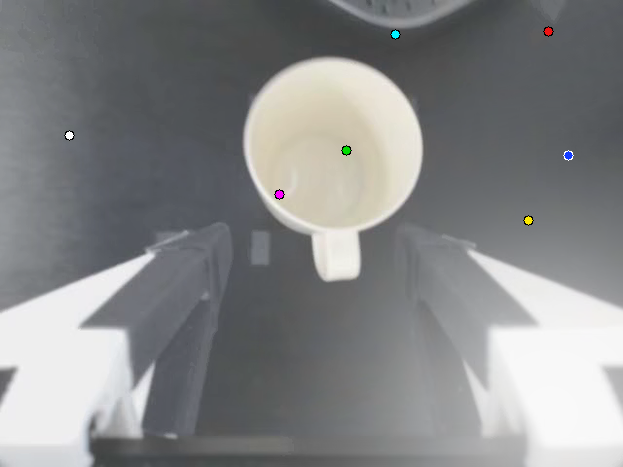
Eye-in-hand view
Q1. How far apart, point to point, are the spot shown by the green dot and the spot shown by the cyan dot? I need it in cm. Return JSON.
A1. {"result_cm": 7.0}

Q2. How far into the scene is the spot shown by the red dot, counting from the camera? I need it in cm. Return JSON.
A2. {"result_cm": 38.4}

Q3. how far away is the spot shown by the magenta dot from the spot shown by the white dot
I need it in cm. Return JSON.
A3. {"result_cm": 12.3}

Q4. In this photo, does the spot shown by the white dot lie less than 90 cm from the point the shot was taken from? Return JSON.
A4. {"result": true}

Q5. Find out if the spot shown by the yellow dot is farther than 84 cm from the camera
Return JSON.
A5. {"result": false}

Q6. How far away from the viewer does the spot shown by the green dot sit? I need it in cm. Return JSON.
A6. {"result_cm": 36.3}

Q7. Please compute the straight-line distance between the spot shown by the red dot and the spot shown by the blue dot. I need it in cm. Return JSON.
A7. {"result_cm": 7.9}

